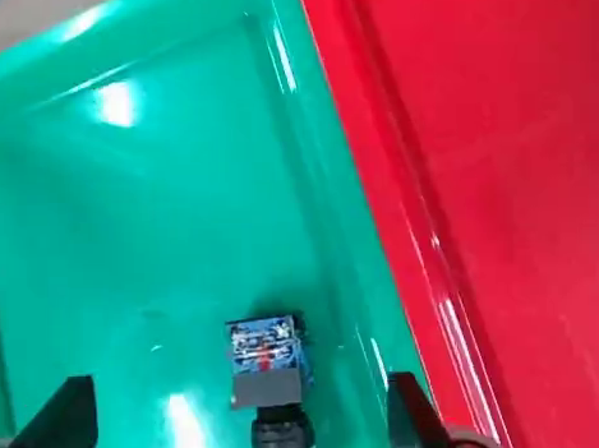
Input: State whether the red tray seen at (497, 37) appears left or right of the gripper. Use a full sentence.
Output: From the hand's current position, the red tray seen at (497, 37) is to the right.
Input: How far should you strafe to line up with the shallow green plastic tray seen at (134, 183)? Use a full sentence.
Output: The side offset from the fingertips to the shallow green plastic tray seen at (134, 183) works out to 7.2 cm left.
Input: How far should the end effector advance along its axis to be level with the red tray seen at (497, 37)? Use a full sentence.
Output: The remaining forward travel before the fingers are even with the red tray seen at (497, 37) is 10.1 cm.
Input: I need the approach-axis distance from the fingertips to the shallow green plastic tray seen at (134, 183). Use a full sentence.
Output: The fingertips would draw level with the shallow green plastic tray seen at (134, 183) after a forward move of 13.7 cm.
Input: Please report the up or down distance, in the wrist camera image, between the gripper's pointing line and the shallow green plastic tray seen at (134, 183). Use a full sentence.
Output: The gripper-frame vertical offset from the gripper line to the shallow green plastic tray seen at (134, 183) comes out to 5.2 cm up.
